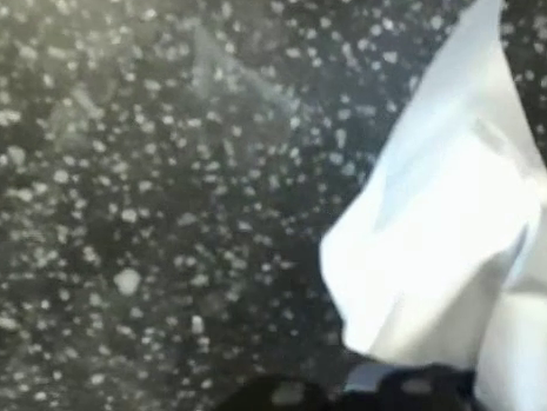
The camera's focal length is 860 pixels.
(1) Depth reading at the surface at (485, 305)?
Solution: ~14.1cm
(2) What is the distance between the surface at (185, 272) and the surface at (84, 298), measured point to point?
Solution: ~2.1cm
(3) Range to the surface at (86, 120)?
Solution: ~15.3cm
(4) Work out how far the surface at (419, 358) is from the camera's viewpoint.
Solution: ~14.1cm
